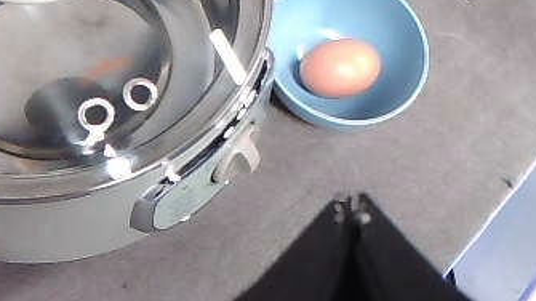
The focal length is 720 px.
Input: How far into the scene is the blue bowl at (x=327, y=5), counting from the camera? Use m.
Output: 0.522 m
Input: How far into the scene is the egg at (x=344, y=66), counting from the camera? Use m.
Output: 0.499 m
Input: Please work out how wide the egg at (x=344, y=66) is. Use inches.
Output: 2.2 in
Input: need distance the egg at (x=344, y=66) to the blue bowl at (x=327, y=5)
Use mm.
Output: 51 mm
